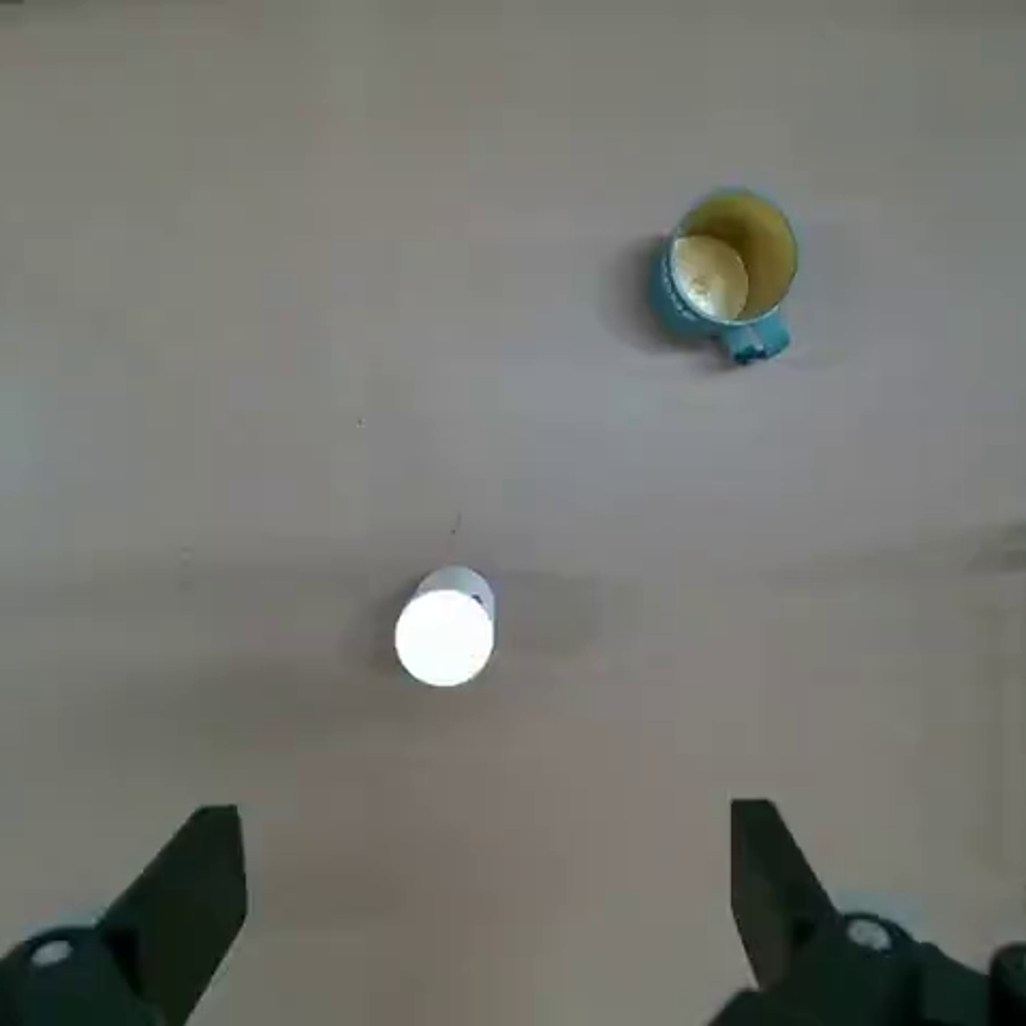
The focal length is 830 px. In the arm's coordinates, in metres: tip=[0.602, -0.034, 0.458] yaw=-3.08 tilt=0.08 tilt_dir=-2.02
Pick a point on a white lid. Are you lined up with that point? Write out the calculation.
White lid: pixel (445, 638)
Spot straight below the gripper: (507, 562)
Gap right in the image ≈ -0.036 m
Gap up in the image ≈ -0.033 m
Image right, in the arm's axes = (cos(yaw), sin(yaw)) = (cos(-3.08), sin(-3.08)) = (-0.998, -0.062)
Image up, in the arm's axes = (-sin(yaw), cos(yaw)) = (0.062, -0.998)
Move = gap right × image right + gap up × image up = -0.036 × (-0.998, -0.062) + (-0.033) × (0.062, -0.998) = (0.034, 0.035) m
Goal = tip + move = (0.602, -0.034) + (0.034, 0.035) = (0.636, 0.001) m
Distance to move = √(0.034² + 0.035²) = 0.049 m
Lined up (within 0.02 m)? 0.049 ≥ 0.02, so no
